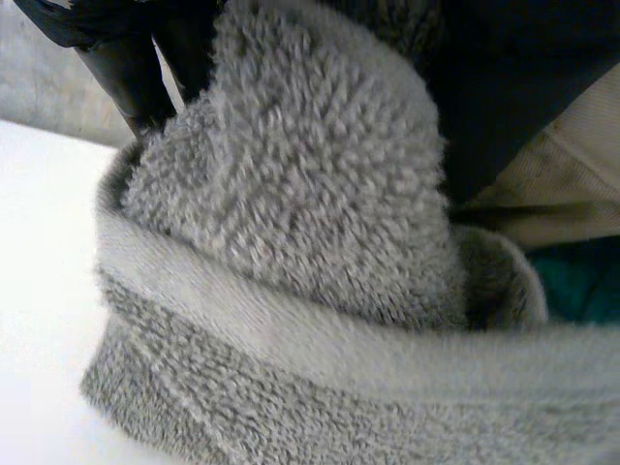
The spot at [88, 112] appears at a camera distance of 0.437 meters.
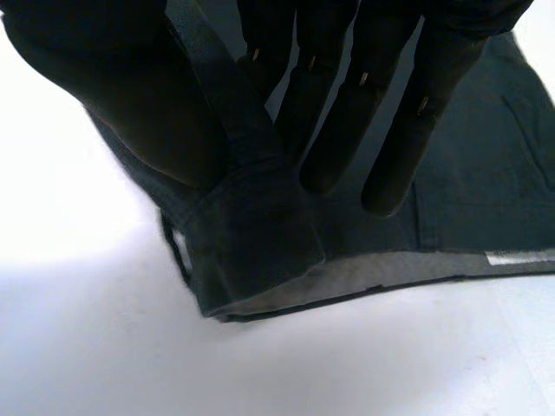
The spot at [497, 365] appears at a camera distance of 0.220 meters.
